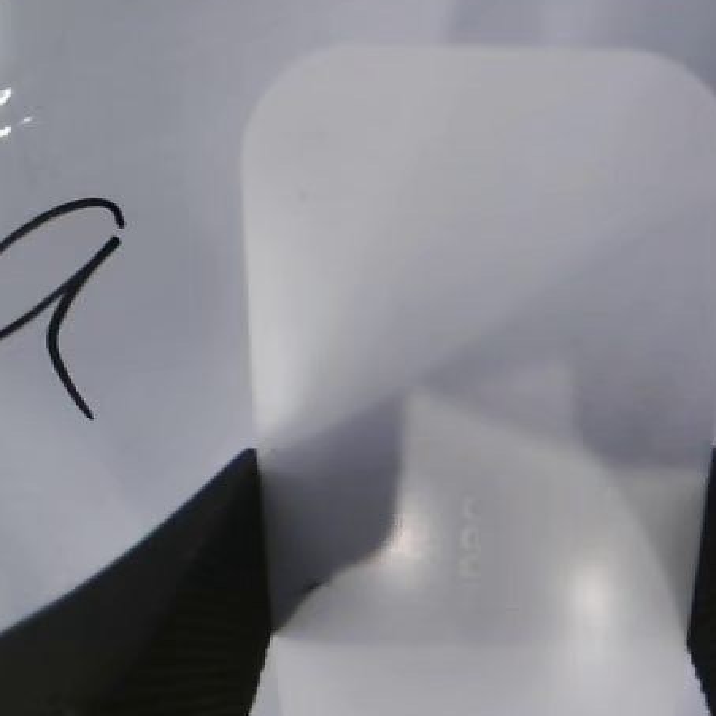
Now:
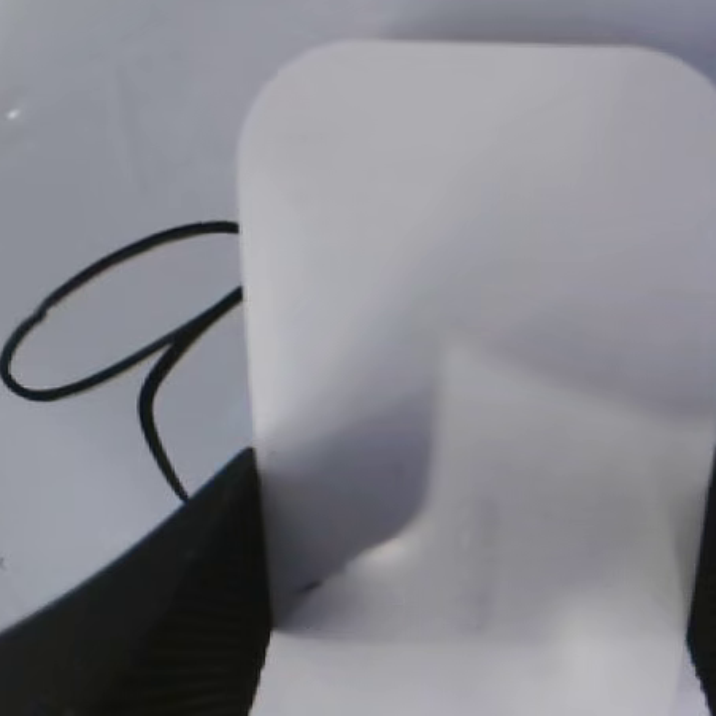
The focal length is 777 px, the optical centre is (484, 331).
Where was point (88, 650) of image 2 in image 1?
on the gripper
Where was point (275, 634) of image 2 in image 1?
moved
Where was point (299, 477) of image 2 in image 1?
moved
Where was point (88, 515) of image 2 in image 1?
[22, 444]
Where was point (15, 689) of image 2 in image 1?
on the gripper
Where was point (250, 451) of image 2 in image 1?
on the gripper
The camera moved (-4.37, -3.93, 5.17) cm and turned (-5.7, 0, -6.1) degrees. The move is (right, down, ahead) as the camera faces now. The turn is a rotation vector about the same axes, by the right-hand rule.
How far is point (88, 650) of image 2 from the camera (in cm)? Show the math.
Match in image 1: it moves with the camera, so can't triangulate
Depth: about 6.9 cm
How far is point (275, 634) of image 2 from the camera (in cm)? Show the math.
Match in image 1: it moved, so can't triangulate
Depth: about 11.6 cm
